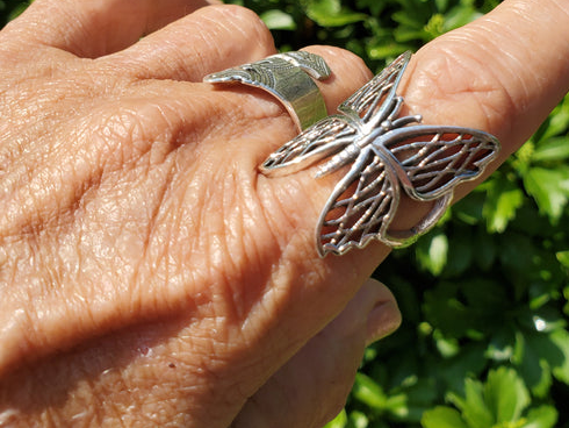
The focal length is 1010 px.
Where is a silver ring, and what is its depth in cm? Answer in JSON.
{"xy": [383, 164], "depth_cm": 15.6}
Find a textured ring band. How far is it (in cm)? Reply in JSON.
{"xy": [285, 83], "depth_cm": 17.7}
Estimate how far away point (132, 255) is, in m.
0.15
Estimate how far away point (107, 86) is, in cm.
18.1
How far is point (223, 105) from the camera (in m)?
0.18
